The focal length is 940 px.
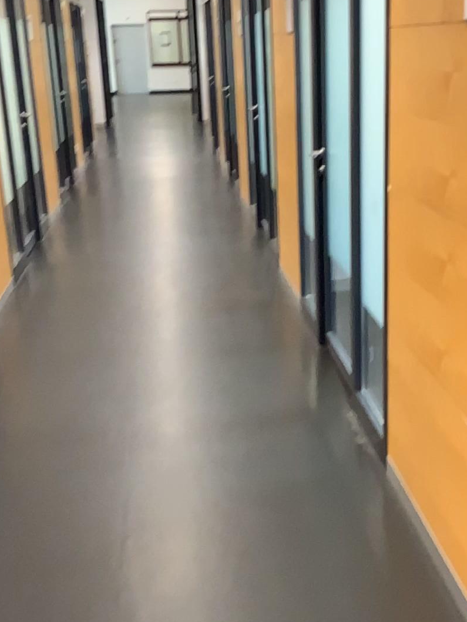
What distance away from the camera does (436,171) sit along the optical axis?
98.9 inches

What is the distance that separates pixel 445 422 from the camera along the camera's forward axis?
2622 mm

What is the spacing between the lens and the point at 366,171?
364 centimetres

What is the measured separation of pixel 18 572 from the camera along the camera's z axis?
9.60 ft

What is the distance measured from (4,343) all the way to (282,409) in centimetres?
174

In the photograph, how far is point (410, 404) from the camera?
289cm

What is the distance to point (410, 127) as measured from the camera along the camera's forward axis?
2.54 metres

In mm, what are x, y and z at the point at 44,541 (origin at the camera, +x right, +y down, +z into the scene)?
(-617, 756, 3100)

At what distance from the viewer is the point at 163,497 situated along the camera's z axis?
3.35 m

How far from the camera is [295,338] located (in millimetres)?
4870

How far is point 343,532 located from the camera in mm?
3035

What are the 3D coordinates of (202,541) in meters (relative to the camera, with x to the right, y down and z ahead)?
(-0.10, 0.75, 3.03)

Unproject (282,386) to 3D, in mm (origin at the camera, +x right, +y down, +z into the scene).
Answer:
(226, 351, 4282)
